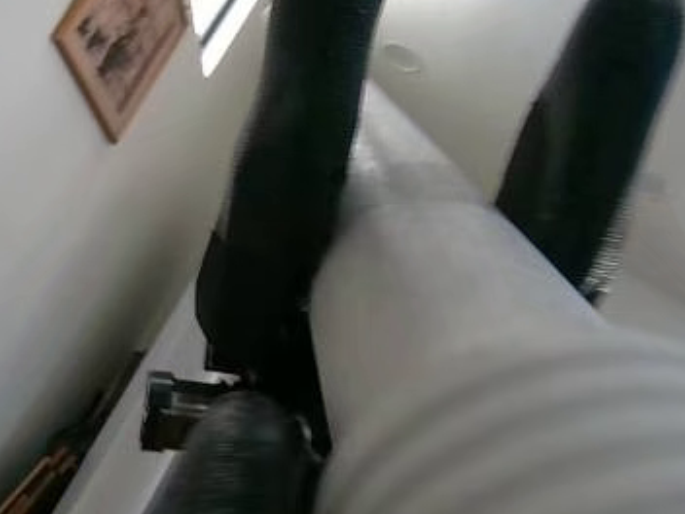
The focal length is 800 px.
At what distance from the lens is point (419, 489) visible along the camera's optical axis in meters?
0.074

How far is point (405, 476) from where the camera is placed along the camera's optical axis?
76 mm

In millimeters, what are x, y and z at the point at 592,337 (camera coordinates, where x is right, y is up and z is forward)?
(26, -8, 84)

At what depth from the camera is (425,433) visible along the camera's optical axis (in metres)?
0.078

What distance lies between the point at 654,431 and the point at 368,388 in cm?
3.3

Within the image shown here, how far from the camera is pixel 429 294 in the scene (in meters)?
0.105

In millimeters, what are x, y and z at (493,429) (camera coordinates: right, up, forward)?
(14, -16, 75)

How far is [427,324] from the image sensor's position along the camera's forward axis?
98 millimetres

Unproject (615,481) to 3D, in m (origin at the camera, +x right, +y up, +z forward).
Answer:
(0.022, -0.018, 0.065)

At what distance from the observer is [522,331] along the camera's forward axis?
88mm

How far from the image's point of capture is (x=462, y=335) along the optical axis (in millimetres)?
91

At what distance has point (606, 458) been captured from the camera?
0.223 ft

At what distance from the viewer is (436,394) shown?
0.268 ft
